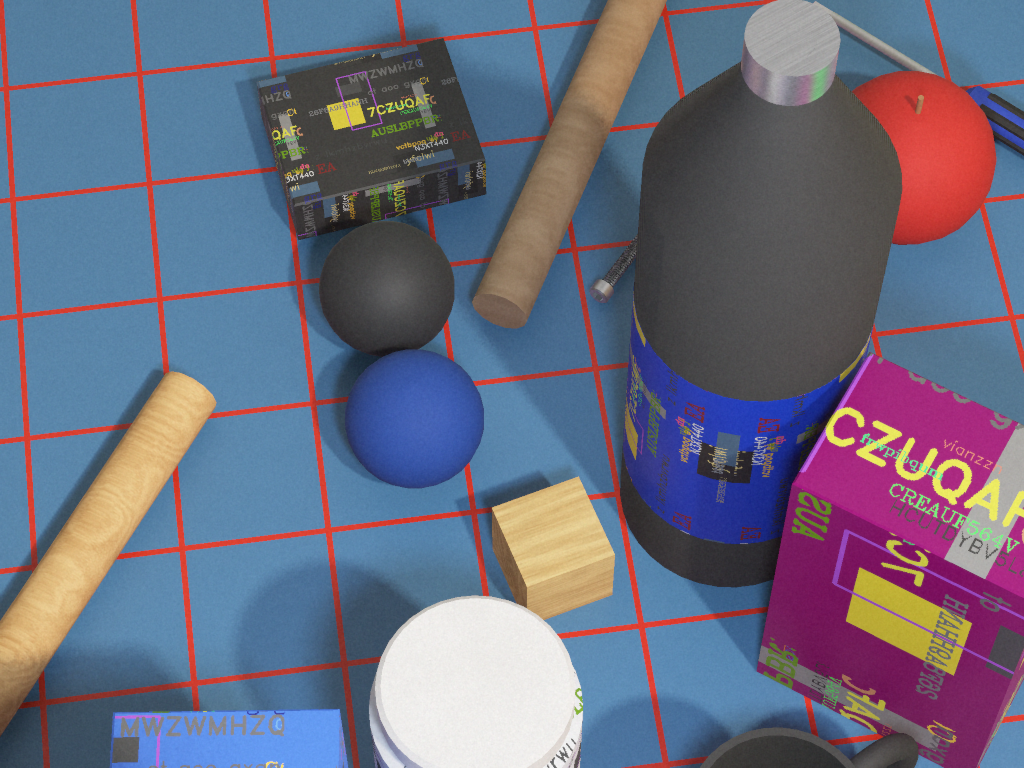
**Question:** Tell me how far into the scene the bottle at (750, 294) sits, measured from the camera.
A) 91.0 centimeters B) 48.5 centimeters
**Answer:** A)

**Question:** In this photo, does the bolt at (614, 274) lie less than 50 centimeters from the point the shot was taken from?
A) Yes B) No
**Answer:** B)

**Question:** Which is nearest the camera out of pixel (853, 320) and the ball at (386, 288)?
A) the ball at (386, 288) B) pixel (853, 320)
**Answer:** B)

**Question:** I need to know which is nearer the camera, pixel (623, 286) or pixel (762, 404).
A) pixel (762, 404) B) pixel (623, 286)
**Answer:** A)

**Question:** please estimate depth for pixel (327, 107)
A) 485.1 centimeters B) 240.2 centimeters C) 118.9 centimeters
**Answer:** C)

**Question:** From where this photo was taken, how far away is pixel (1010, 704)?
A) 56.3 centimeters B) 107.7 centimeters C) 29.5 centimeters D) 15.4 centimeters
**Answer:** B)

**Question:** What's the depth to the box at (372, 138)?
A) 118.1 centimeters B) 59.8 centimeters C) 15.4 centimeters D) 30.3 centimeters
**Answer:** A)

**Question:** How far is the box at (372, 138) from the ball at (386, 288)?
A) 9.4 centimeters B) 5.2 centimeters
**Answer:** A)

